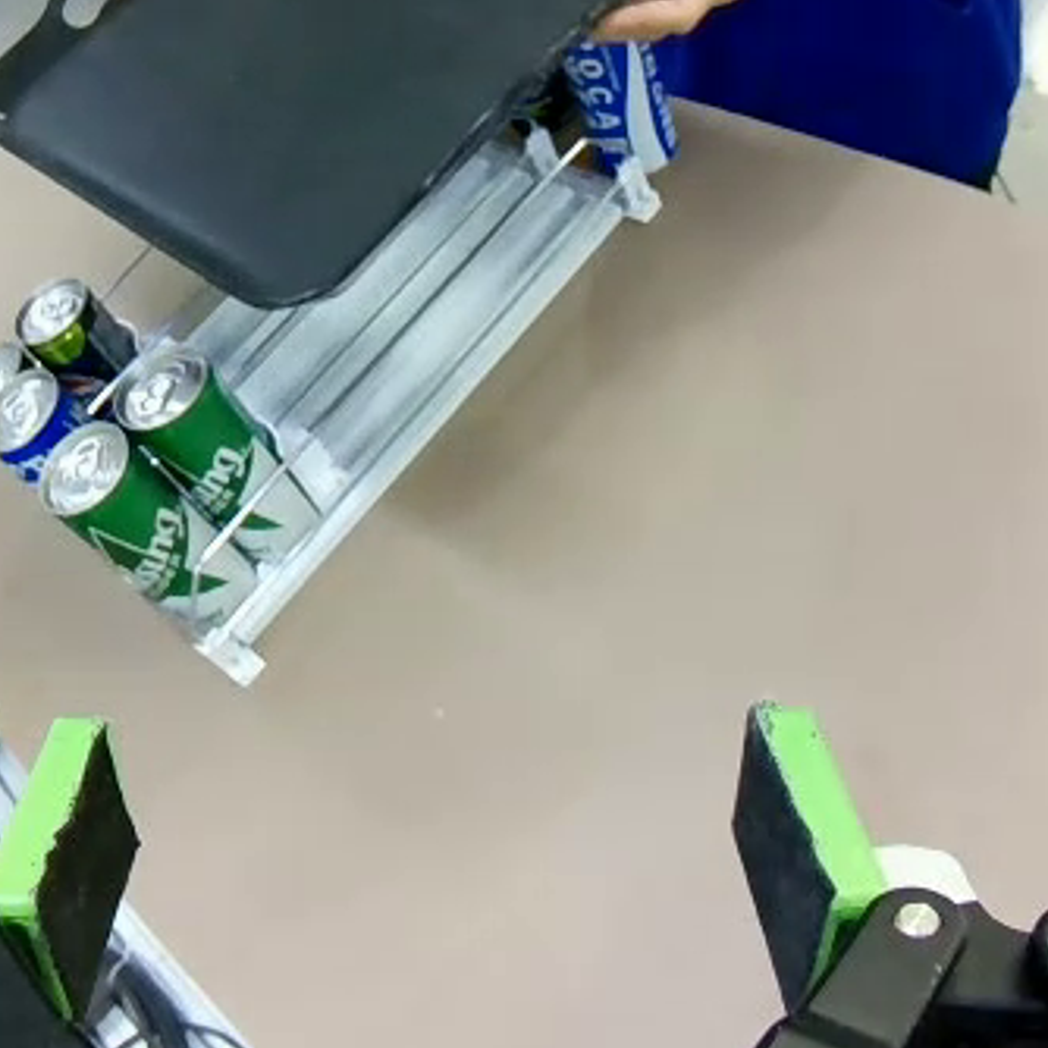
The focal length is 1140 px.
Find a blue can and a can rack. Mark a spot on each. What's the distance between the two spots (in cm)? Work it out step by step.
Blue can: pixel (619, 83), depth ≈ 65.4 cm
Can rack: pixel (362, 371), depth ≈ 68.5 cm
Difference in the image plane ≈ 22.9 cm
Depth difference = 68.5 − 65.4 = 3.1 cm
Distance = √(difference in the image plane² + depth difference²) = √(22.9² + 3.1²) = 23.1 cm
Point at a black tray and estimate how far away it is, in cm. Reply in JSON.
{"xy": [346, 20], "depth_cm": 59.8}
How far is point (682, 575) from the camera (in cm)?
53.6
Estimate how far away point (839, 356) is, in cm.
58.0
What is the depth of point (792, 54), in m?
0.764
